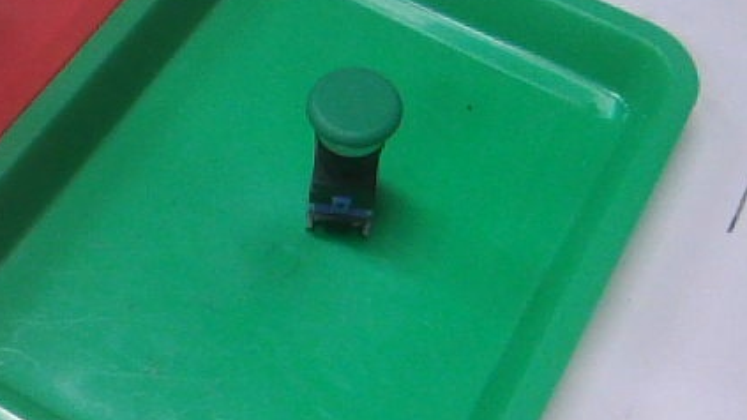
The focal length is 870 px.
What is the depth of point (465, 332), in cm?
38.6
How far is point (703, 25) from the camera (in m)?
0.47
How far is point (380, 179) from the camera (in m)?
0.42
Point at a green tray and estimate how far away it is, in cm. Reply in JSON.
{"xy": [120, 300], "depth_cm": 38.5}
